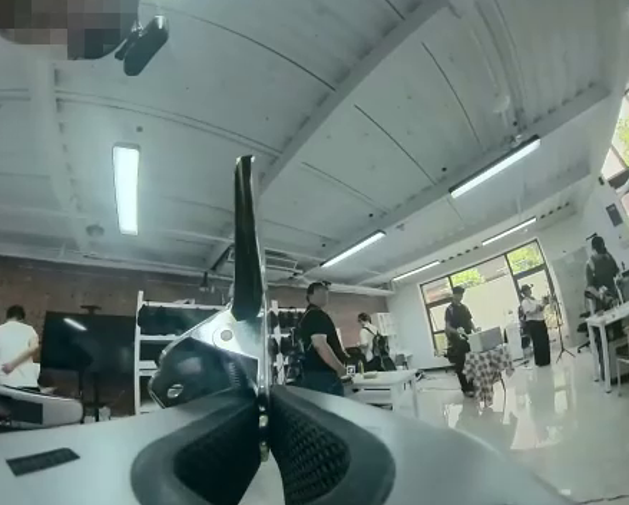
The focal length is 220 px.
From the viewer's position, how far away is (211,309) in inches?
103.56

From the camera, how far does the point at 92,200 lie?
1655 mm

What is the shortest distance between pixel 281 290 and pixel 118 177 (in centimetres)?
343.5

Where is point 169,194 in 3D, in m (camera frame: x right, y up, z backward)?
(-1.545, 0.682, -2.025)

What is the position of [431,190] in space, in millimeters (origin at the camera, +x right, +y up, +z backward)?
(1580, 845, -2814)

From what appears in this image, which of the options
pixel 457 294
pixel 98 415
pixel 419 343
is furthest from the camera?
pixel 419 343

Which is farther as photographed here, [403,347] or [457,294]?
[403,347]

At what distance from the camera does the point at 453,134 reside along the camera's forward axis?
206.6 cm

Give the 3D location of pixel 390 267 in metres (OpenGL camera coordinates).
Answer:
(1.743, -0.320, -4.958)

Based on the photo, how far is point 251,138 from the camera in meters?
1.765

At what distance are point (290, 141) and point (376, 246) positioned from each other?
276.6cm

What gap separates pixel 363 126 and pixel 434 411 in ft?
12.097

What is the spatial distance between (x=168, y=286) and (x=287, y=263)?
2.032 meters

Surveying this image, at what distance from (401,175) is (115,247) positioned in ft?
13.551

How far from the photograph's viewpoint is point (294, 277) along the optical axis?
4.242m

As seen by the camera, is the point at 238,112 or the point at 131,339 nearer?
the point at 238,112

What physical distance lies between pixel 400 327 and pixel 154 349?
5.549m

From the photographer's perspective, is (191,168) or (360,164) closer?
(191,168)

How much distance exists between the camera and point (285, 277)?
4.111 m

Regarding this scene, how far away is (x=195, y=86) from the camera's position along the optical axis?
1.224 m

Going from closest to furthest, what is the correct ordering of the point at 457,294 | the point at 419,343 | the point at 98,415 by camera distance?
1. the point at 98,415
2. the point at 457,294
3. the point at 419,343

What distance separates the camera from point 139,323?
1922mm

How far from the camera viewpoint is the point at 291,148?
1.863 meters
